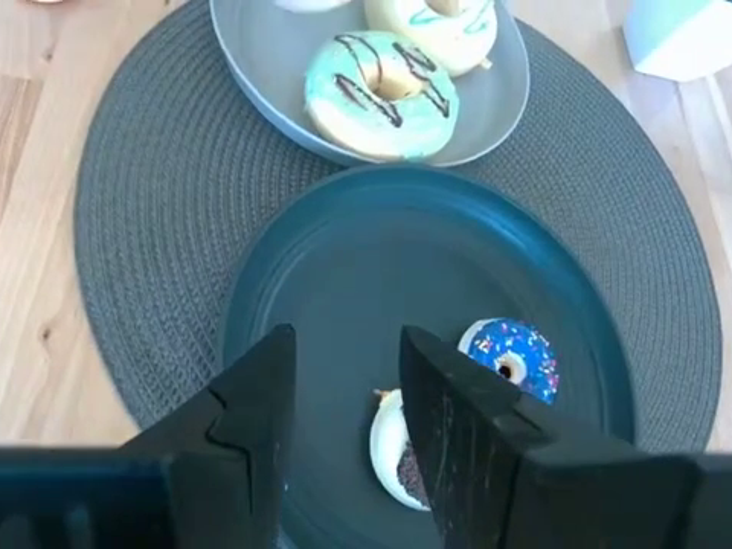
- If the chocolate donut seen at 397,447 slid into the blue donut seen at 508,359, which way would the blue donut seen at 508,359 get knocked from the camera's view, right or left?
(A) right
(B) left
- (A) right
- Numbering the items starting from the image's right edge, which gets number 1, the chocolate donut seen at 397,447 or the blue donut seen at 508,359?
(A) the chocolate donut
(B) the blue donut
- (B) the blue donut
